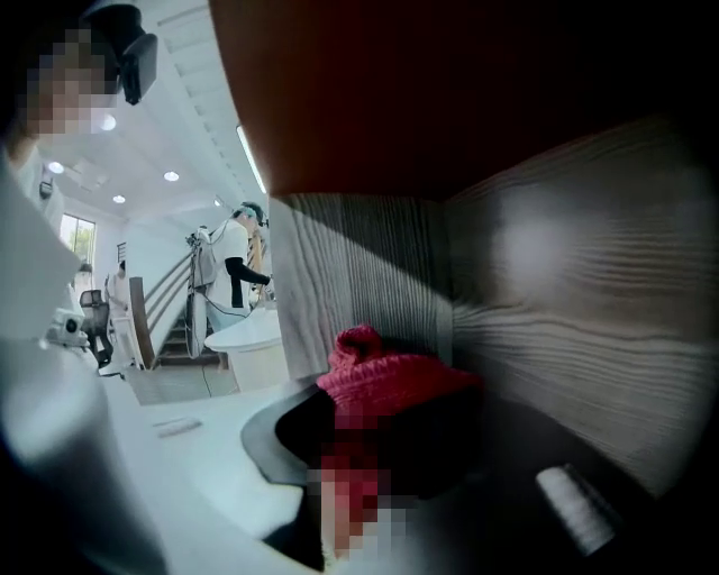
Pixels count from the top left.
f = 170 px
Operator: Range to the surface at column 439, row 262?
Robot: 12.8 cm
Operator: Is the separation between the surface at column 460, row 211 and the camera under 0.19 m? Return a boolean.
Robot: True
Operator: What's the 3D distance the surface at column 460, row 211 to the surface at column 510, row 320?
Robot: 8.7 cm
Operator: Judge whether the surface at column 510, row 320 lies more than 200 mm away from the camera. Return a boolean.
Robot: False
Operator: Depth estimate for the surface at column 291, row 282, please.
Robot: 10.0 cm
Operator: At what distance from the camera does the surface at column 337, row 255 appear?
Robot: 10.8 cm
